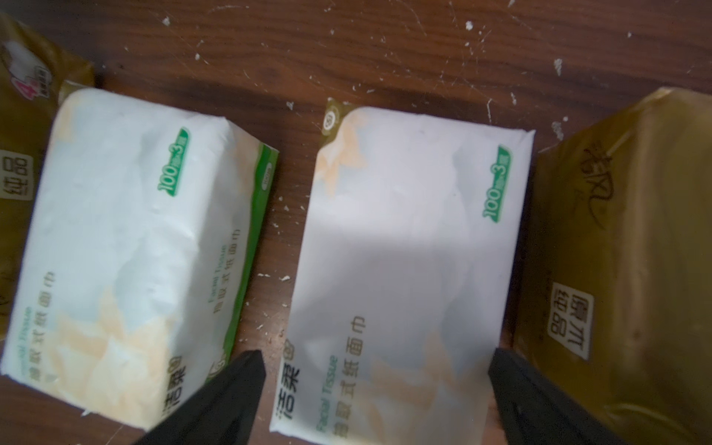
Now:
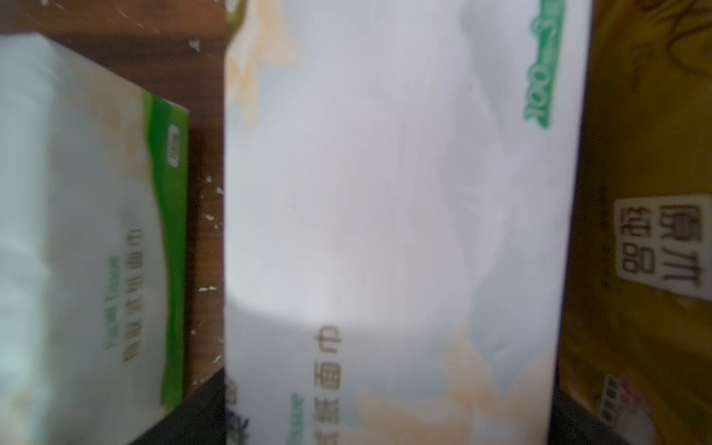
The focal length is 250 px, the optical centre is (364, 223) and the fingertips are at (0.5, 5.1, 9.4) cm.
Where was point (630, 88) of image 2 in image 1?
[571, 214]
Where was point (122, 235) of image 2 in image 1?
[230, 232]
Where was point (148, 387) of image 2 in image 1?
[219, 334]
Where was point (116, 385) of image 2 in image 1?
[207, 327]
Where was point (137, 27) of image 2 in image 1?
[253, 86]
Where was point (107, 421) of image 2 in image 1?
[199, 347]
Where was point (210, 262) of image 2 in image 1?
[269, 256]
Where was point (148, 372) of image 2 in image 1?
[221, 324]
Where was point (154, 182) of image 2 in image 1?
[252, 200]
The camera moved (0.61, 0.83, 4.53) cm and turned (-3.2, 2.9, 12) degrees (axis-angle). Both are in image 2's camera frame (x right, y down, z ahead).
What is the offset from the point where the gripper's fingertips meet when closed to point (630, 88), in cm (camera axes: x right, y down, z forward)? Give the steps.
In image 1: (571, 214)
Lens distortion: small
Without the rotation = (571, 214) rotated by (3.2, -2.9, -12) degrees = (545, 160)
Disparity in x = 545 − 630 = -85 px
Pixels from centre = 545 − 364 = 181 px
Depth = (focal length × move right − pixels from centre × move ahead) / disparity = (250 × 0.61 − 181 × 4.53) / (-85) = (152.5 − 819.93) / (-85) = -667.43 / (-85) = 7.9 cm
Right of the camera ≈ 8.4 cm
Down from the camera ≈ -4.0 cm
Offset = (right, down, depth) − fingertips = (8.4, -4.0, 7.9) − (0.5, 5.1, 9.4) = (7.9, -9.1, -1.5) cm
Between the fingers? no
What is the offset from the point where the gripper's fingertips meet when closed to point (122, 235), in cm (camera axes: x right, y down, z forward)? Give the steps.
In image 1: (230, 232)
Lens distortion: small
Without the rotation = (230, 232) rotated by (3.2, -2.9, -12) degrees = (217, 248)
Disparity in x = 217 − 122 = 95 px
Pixels from centre = 217 − 364 = -147 px
Depth = (focal length × move right − pixels from centre × move ahead) / disparity = (250 × 0.61 − (-147) × 4.53) / 95 = (152.5 − (-665.91)) / 95 = 818.41 / 95 = 8.6 cm
Right of the camera = (x − centre x) × depth / focal length = (122 − 364) × 8.6 / 250 = -8.3 cm
Down from the camera = (y − centre y) × depth / focal length = (235 − 223) × 8.6 / 250 = 0.4 cm
Offset = (right, down, depth) − fingertips = (-8.3, 0.4, 8.6) − (0.5, 5.1, 9.4) = (-8.8, -4.7, -0.8) cm
Between the fingers? no
